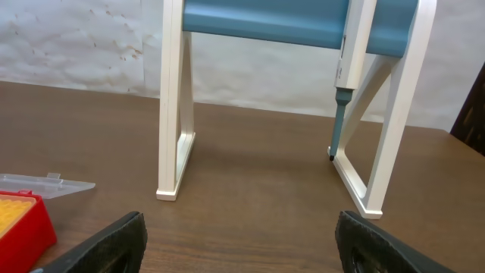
Which side border of the image, left or right, has more space between it and the pipette?
Left.
For someone standing behind the camera and looking the same way, is the pipette to their left or right?
Right.
